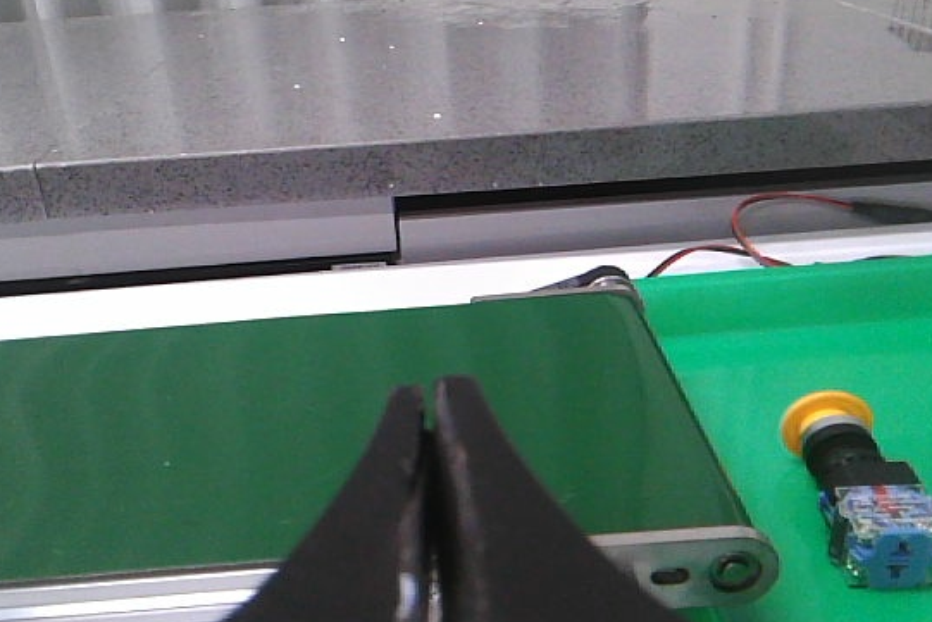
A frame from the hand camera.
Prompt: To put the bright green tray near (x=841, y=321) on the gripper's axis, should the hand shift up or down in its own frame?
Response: In the end effector's frame, the vertical direction toward the bright green tray near (x=841, y=321) is down.

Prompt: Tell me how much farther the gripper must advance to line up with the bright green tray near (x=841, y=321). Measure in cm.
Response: 33.3 centimeters along the approach axis.

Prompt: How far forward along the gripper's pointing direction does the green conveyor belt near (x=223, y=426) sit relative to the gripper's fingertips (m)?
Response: About 0.179 meters, forward only.

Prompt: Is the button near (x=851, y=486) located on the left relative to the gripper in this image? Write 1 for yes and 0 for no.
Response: 0

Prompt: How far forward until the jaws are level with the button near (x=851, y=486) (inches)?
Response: Roughly 6.7 inches ahead of the tips.

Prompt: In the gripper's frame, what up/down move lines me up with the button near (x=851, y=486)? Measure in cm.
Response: The TCP, moving up or down in the end effector's frame to center on the button near (x=851, y=486), needs to go 13.9 centimeters down.

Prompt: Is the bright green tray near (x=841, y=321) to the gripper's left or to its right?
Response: From what I can see, right.

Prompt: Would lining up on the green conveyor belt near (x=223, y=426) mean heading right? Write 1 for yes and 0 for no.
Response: 0

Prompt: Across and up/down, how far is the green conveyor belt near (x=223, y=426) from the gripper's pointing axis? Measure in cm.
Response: You'd move 8.1 centimeters to the left and 11.9 centimeters down.

